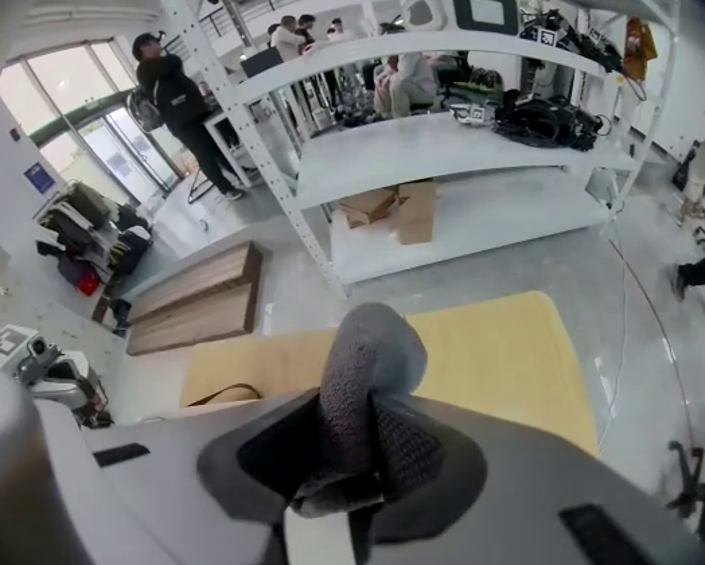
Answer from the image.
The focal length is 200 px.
the yellow table at x=509, y=361 observed depth: 0.190 metres
lens-to-cloth at x=363, y=380 distance: 0.098 metres
estimated depth of the spot at pixel x=494, y=257: 1.050 metres
range to the spot at pixel x=257, y=288: 1.379 metres
the spot at pixel x=267, y=382-the spot at pixel x=425, y=106 closer to camera: the spot at pixel x=267, y=382
the spot at pixel x=435, y=392 depth value: 0.197 metres
front-most of the spot at pixel x=454, y=234, the spot at pixel x=249, y=408: the spot at pixel x=249, y=408
